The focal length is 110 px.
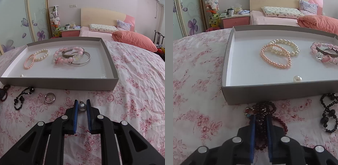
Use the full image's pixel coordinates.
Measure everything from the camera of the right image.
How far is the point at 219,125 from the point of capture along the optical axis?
12.1 cm

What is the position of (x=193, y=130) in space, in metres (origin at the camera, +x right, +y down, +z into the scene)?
(-0.078, 0.058, 0.114)

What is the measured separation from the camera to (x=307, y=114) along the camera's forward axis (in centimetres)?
12.7

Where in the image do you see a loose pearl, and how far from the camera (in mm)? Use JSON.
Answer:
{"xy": [297, 78], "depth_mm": 157}

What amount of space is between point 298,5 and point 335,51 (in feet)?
6.873

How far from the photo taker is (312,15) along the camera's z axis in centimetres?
104.0

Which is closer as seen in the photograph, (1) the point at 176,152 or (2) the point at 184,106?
(1) the point at 176,152

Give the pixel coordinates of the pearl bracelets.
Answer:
(279, 52)

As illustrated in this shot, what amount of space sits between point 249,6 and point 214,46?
1.974 m

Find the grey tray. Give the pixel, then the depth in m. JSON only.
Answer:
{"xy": [297, 91], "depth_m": 0.130}

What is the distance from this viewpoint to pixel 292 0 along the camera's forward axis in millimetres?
1601

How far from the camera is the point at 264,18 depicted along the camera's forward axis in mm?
1422

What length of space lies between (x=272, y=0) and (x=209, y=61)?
205.7 cm

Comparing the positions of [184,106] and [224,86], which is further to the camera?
[184,106]

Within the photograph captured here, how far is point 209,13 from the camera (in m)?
1.592

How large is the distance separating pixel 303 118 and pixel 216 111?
0.110 metres

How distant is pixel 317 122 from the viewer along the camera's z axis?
0.119 m

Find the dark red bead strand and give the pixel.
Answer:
(264, 112)

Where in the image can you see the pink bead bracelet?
(327, 52)

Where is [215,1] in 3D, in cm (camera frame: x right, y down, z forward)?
(-68.8, -139.8, 144.9)

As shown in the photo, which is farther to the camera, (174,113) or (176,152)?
(174,113)

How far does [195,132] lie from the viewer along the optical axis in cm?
11.3
